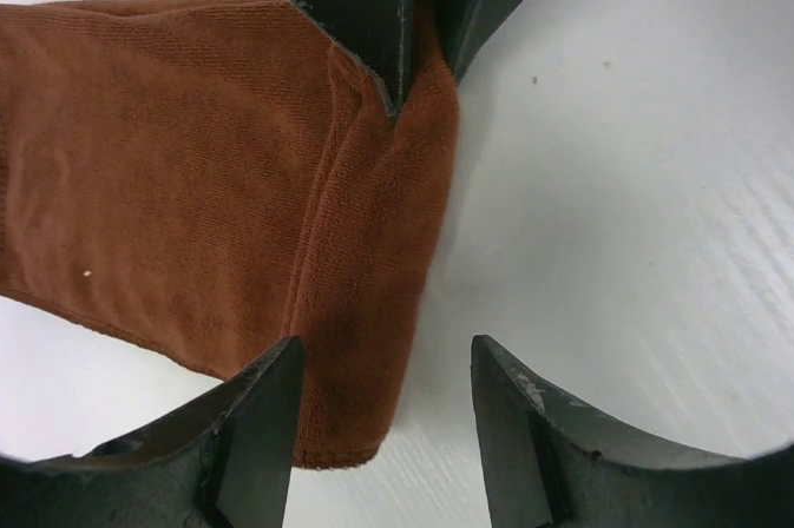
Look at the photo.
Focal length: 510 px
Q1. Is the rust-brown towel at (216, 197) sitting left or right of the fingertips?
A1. Left

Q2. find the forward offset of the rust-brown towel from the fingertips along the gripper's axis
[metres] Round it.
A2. 0.08 meters

